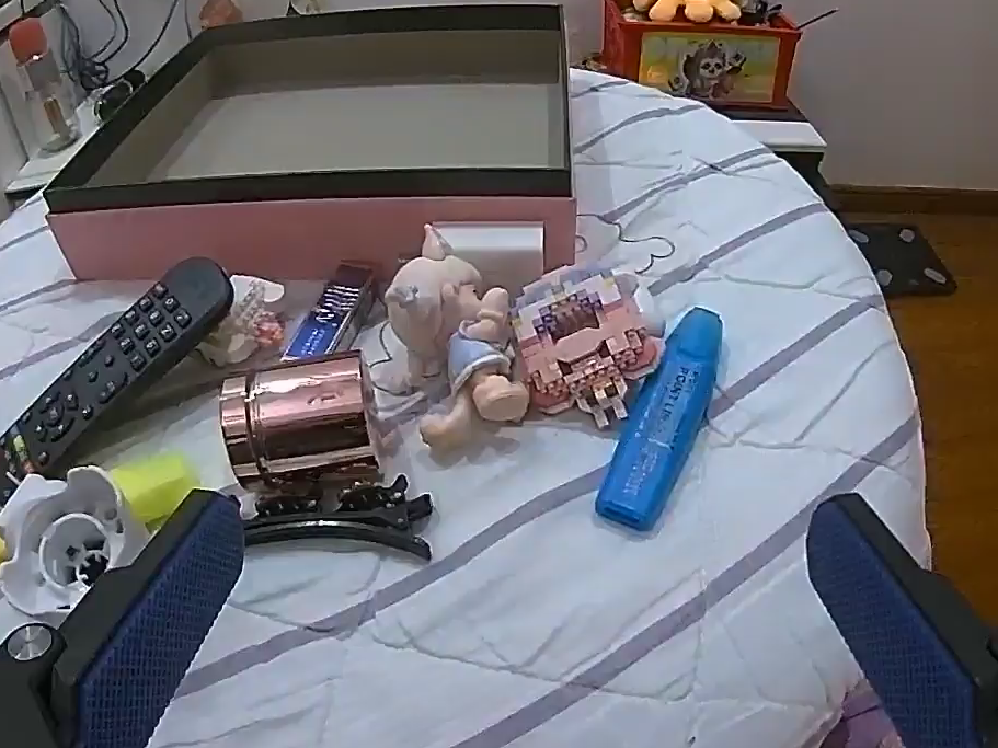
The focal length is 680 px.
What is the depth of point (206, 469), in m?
0.240
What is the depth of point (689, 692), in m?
0.176
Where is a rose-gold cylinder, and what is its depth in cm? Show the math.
Location: (293, 419)
Opposite edges: (292, 362), (303, 476)
Size in pixels = sqrt((303 - 292)^2 + (476 - 362)^2) = 115 px
Physical size: about 4.0 cm
Distance from the camera = focal length * physical size / size in pixels = 680 * 4.0 / 115 = 23.7 cm
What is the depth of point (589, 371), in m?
0.249
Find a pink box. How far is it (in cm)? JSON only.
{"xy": [287, 148], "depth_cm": 41.7}
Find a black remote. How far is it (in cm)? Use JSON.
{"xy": [178, 311], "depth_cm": 25.7}
